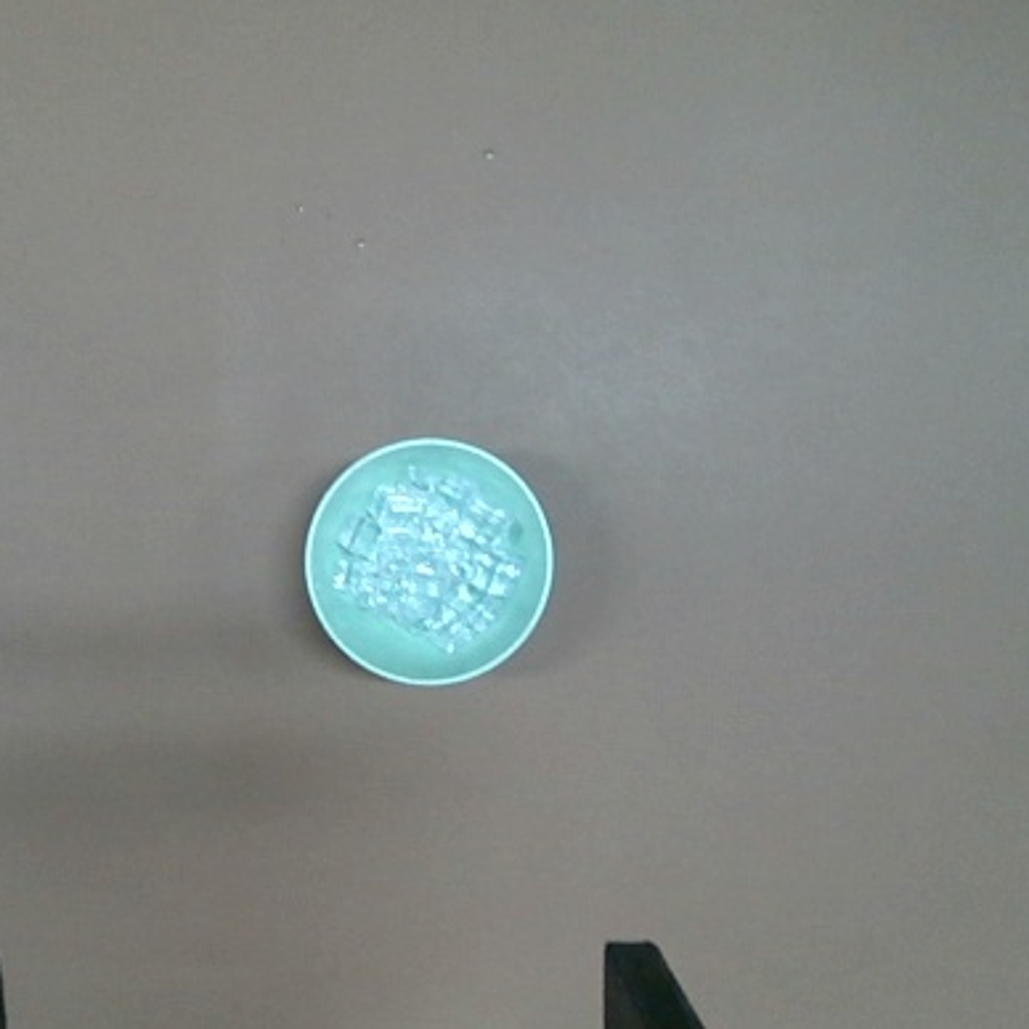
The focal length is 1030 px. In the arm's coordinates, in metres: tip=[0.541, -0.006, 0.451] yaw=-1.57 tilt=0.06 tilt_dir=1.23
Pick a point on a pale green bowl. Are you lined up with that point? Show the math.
Pale green bowl: at (399, 653)
Spot straight below the gripper: (386, 620)
Offset right in the image ≈ 0.007 m
Offset up in the image ≈ -0.018 m
Image right, in the arm's axes = (cos(yaw), sin(yaw)) = (cos(-1.57), sin(-1.57)) = (0.001, -1.000)
Image up, in the arm's axes = (-sin(yaw), cos(yaw)) = (1.000, 0.001)
Move = offset right × image right + offset up × image up = 0.007 × (0.001, -1.000) + (-0.018) × (1.000, 0.001) = (-0.018, -0.007) m
New position = tip + move = (0.541, -0.006) + (-0.018, -0.007) = (0.523, -0.013) m
Length of the move = √((-0.018)² + (-0.007)²) = 0.019 m
Lined up (within 0.02 m)? 0.019 < 0.02, so yes
